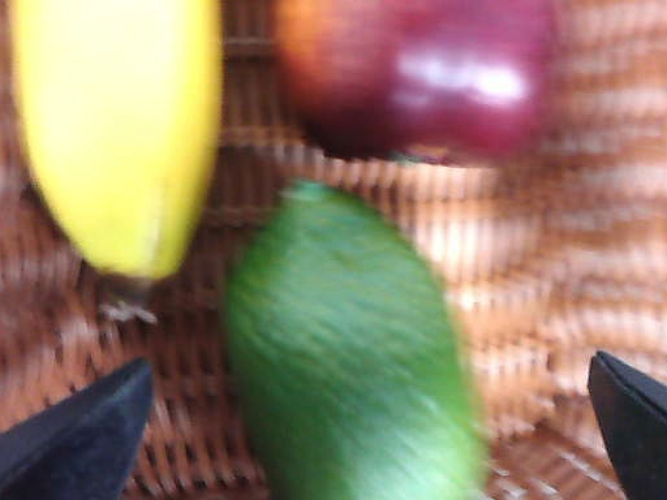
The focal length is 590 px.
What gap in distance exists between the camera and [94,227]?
0.121 meters

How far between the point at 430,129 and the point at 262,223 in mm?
61

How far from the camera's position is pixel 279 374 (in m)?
0.118

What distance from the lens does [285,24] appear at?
0.132m

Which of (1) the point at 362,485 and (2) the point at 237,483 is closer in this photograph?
(1) the point at 362,485

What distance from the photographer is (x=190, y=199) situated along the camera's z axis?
0.426 feet

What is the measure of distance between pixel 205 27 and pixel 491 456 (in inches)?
5.58

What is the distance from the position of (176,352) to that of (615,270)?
0.404 feet

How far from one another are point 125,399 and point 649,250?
130mm

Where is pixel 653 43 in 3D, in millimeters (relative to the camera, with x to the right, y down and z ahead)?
(82, -53, 146)

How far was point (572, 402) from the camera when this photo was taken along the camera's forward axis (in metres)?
0.176

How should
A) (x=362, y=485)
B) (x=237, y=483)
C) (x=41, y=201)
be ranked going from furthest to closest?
(x=237, y=483) → (x=41, y=201) → (x=362, y=485)

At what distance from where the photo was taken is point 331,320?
0.116 meters

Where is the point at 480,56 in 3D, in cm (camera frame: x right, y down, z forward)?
(3.0, -3.9, 11.7)

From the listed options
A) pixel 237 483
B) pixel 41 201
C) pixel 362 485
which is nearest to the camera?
pixel 362 485

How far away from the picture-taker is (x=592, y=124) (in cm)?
16.2

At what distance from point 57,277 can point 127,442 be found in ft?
0.187

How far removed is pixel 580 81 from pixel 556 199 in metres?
0.035

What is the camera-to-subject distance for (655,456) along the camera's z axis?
0.311 feet

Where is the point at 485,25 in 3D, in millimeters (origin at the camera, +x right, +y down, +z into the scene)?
(30, -45, 115)

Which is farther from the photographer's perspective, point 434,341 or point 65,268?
point 65,268

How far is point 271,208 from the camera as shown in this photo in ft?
0.548

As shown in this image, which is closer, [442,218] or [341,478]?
[341,478]
